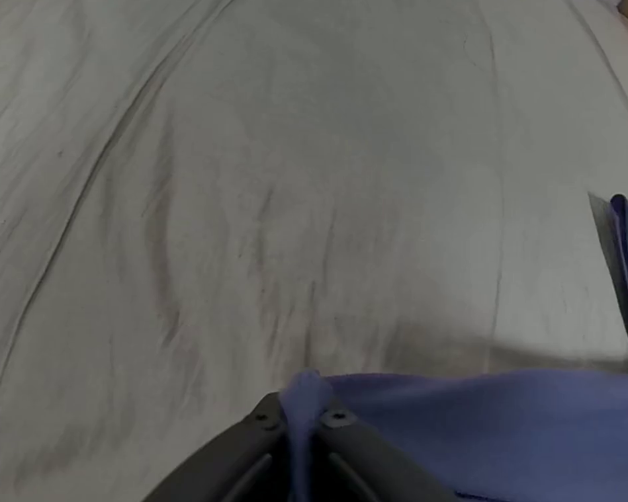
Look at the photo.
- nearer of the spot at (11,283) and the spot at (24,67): The spot at (11,283)
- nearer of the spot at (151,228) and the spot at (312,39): The spot at (151,228)
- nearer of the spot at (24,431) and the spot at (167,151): The spot at (24,431)
